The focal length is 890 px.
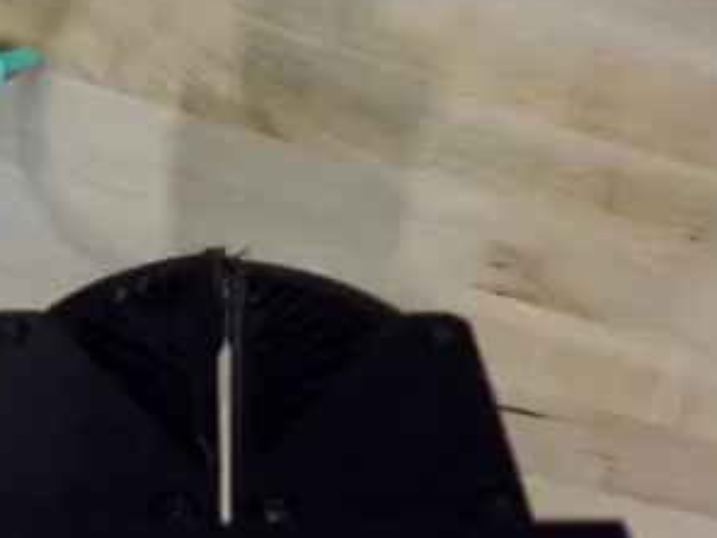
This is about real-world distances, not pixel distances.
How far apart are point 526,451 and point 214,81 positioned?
261 mm

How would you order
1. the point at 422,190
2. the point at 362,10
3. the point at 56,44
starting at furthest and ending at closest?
the point at 422,190 > the point at 362,10 > the point at 56,44

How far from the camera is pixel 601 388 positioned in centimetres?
50.6

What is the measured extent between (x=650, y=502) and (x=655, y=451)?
0.101 feet

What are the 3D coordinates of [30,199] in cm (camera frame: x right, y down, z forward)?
(-15.3, -3.2, 39.7)

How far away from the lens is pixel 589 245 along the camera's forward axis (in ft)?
1.572

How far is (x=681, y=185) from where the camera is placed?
0.482 metres

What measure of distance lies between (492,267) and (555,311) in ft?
0.143

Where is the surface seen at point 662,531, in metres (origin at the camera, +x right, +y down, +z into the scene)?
(0.166, 0.146, 0.542)

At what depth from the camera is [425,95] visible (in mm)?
432

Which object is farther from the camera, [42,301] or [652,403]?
[652,403]

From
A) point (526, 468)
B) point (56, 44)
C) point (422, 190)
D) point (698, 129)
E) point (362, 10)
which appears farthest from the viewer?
point (526, 468)

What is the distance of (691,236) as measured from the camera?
493mm

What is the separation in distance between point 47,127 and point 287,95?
0.113 m

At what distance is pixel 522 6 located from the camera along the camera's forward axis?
0.431 m

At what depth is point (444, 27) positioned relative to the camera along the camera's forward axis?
0.425 meters

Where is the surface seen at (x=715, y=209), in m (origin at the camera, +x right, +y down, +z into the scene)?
(0.181, -0.032, 0.492)

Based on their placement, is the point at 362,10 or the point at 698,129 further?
the point at 698,129

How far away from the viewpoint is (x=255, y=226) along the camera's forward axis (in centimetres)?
42.9

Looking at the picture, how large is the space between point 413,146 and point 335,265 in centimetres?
7.0

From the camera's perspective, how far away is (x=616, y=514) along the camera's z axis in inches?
20.96

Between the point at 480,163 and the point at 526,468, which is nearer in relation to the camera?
the point at 480,163

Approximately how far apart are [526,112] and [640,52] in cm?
6.3
